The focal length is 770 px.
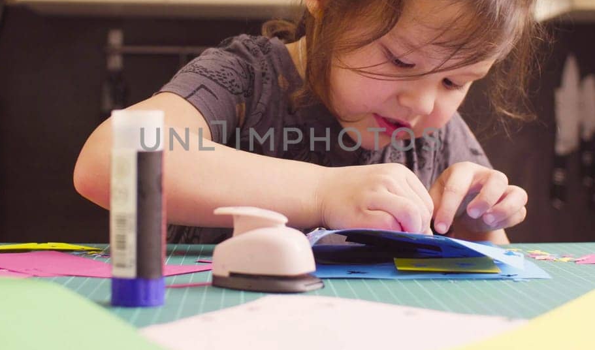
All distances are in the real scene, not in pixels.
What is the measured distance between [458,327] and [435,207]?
459 millimetres

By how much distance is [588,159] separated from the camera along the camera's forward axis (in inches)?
88.4

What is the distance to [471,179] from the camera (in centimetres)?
96

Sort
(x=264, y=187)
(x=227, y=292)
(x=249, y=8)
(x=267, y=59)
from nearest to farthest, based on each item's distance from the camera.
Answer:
1. (x=227, y=292)
2. (x=264, y=187)
3. (x=267, y=59)
4. (x=249, y=8)

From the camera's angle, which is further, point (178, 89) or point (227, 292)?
point (178, 89)

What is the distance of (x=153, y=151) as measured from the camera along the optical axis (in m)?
0.52

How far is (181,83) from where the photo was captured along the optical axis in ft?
3.30

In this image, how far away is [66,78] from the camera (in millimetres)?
2196

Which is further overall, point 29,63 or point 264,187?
point 29,63

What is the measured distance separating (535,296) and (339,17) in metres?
0.53

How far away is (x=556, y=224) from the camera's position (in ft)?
7.44

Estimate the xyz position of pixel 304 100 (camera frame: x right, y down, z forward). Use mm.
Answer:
(10, -112, 1152)

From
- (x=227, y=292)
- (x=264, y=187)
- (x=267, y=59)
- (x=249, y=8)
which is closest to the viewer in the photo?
(x=227, y=292)

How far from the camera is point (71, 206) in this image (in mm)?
2218

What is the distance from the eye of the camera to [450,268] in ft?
2.43

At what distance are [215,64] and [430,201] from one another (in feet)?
1.39

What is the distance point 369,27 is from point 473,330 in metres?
0.59

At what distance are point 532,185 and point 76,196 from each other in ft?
4.34

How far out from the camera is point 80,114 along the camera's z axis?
86.7 inches

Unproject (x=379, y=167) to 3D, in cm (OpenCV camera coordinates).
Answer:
(9, -1, 81)

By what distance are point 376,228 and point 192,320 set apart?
334mm

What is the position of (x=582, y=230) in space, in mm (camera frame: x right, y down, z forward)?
(834, 162, 2277)

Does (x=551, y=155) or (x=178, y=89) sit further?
(x=551, y=155)
